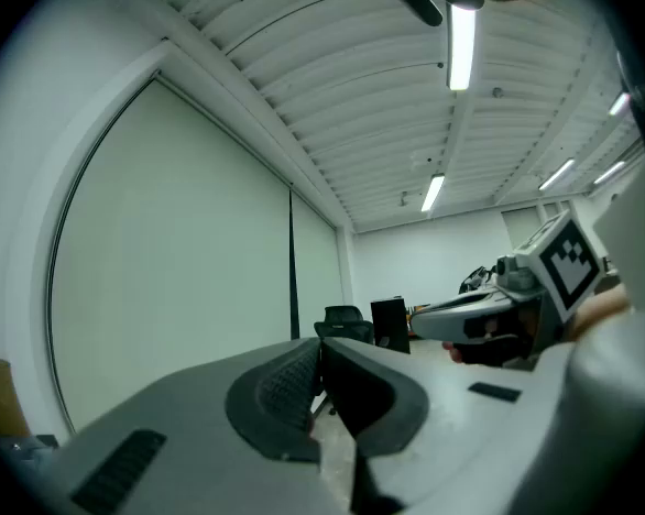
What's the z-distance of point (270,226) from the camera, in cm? Estimated at 154.4 centimetres.
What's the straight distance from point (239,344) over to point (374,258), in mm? Close to 3605 millimetres.
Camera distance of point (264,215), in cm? Roughly 148.3 centimetres from the viewpoint.
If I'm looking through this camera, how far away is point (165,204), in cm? About 65.4 centimetres.
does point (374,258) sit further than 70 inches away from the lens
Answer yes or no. yes
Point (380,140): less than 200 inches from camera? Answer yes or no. yes
